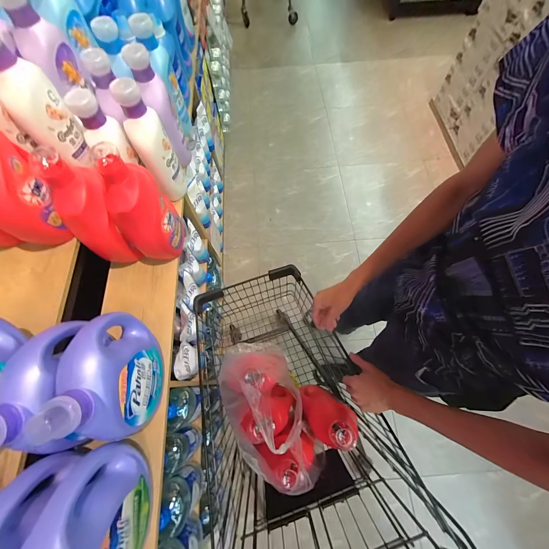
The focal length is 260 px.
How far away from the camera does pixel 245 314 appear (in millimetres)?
959

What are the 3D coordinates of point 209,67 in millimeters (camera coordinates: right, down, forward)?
(-349, -1109, 1365)

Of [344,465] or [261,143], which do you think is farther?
[261,143]

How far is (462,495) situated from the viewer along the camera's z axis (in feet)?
3.656

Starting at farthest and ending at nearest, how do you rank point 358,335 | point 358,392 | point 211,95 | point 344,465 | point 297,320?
point 211,95, point 358,335, point 297,320, point 344,465, point 358,392

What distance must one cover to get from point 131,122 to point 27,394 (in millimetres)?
603

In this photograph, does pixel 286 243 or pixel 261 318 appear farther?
pixel 286 243

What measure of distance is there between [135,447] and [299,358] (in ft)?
1.785

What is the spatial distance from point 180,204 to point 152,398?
574 mm

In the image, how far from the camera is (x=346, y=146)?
6.165 feet

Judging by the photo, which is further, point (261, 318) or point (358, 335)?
point (358, 335)

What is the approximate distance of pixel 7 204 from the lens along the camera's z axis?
507 mm

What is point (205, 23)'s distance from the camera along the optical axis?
4.635ft

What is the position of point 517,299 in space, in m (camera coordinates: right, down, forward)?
(0.233, 0.023, 0.244)

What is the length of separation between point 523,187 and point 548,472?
339 millimetres

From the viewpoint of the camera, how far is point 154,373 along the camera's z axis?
57.8 cm

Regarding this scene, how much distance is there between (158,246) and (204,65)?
1.138 meters

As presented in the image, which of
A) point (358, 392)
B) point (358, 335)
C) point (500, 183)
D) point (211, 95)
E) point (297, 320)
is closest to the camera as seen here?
point (500, 183)

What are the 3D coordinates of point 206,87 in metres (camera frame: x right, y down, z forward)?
(-0.376, -1.036, 1.417)

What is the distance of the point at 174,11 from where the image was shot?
0.958 metres

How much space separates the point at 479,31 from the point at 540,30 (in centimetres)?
220.7

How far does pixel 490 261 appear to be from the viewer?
272 millimetres

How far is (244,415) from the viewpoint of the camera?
0.562 m
